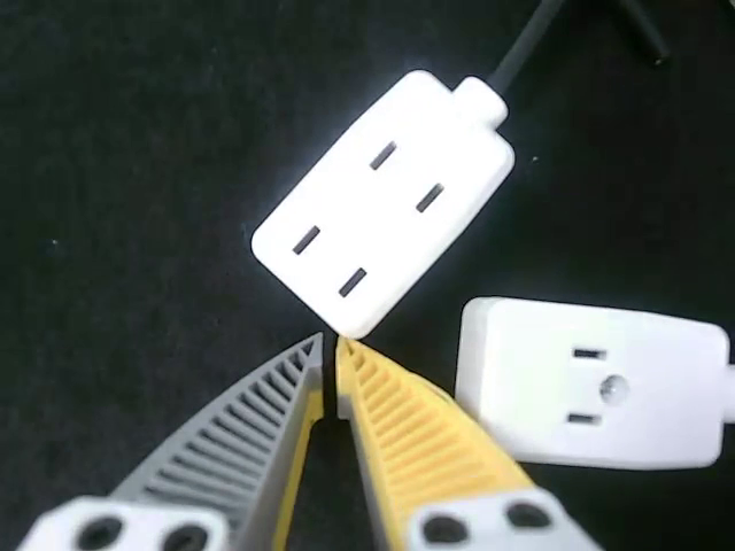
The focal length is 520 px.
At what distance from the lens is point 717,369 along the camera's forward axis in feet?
0.321

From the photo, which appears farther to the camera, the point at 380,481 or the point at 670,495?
the point at 670,495

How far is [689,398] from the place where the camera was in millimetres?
97

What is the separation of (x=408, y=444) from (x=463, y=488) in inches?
0.51

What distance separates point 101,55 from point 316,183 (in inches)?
2.53

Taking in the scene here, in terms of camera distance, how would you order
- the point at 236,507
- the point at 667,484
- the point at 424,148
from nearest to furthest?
the point at 236,507 < the point at 424,148 < the point at 667,484

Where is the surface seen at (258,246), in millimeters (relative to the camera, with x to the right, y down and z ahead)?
(-18, -4, 100)

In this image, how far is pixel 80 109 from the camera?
0.121 meters

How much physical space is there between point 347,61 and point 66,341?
9.2 centimetres

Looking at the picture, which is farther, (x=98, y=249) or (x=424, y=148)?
(x=98, y=249)

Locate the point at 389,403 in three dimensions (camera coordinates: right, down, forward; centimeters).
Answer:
(0.7, 2.6, 9.9)

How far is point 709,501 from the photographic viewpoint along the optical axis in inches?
4.68

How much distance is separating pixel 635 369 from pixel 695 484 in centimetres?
4.6

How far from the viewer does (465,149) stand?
0.098 metres

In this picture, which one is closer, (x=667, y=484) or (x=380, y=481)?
(x=380, y=481)

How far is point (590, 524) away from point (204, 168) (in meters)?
0.120

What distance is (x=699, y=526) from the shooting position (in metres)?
0.119

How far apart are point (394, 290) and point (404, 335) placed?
0.025 metres

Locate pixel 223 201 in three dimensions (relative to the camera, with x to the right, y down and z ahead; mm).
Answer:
(-30, -16, 121)

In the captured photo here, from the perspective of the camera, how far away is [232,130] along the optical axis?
0.120 m

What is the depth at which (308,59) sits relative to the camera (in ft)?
0.392

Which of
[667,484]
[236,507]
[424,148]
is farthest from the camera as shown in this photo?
[667,484]

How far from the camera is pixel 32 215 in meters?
0.122
